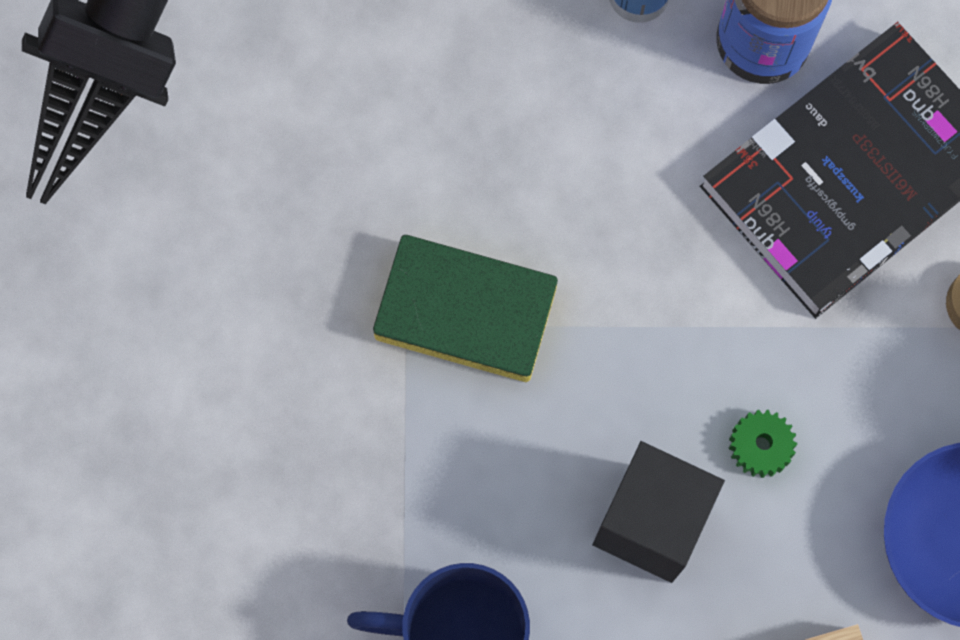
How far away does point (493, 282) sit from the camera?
143.4 cm

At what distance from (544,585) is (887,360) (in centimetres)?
27.9

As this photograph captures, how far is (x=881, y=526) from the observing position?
1422 millimetres

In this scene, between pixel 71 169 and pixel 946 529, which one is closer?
pixel 71 169

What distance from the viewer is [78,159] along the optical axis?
51.12 inches

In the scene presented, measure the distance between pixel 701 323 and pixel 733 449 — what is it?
0.090 metres

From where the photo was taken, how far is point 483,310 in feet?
4.688

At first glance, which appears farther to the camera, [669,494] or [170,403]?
[170,403]

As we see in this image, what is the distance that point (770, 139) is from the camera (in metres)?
1.460

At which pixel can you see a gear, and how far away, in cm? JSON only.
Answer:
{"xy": [772, 434], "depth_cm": 142.0}

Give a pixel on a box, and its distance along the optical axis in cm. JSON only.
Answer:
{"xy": [658, 512], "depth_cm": 133.1}

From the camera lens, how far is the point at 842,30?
4.937 feet

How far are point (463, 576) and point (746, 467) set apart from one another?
0.202 meters

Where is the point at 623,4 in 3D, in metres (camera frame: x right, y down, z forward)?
(0.100, -0.219, 1.483)

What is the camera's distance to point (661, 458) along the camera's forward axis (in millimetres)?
1339

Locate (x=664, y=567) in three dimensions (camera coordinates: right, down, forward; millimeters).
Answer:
(118, 158, 1364)

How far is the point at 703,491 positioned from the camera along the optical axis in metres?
1.335

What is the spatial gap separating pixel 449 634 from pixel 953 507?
0.345 meters

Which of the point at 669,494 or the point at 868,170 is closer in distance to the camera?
the point at 669,494
